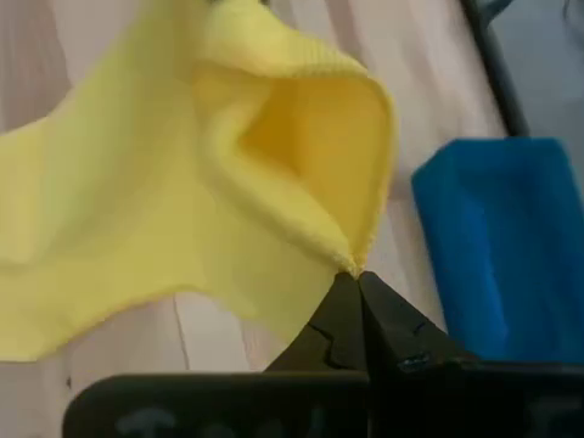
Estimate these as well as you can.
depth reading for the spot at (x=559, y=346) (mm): 448
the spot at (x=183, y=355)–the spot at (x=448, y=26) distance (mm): 527
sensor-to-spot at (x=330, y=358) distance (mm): 61
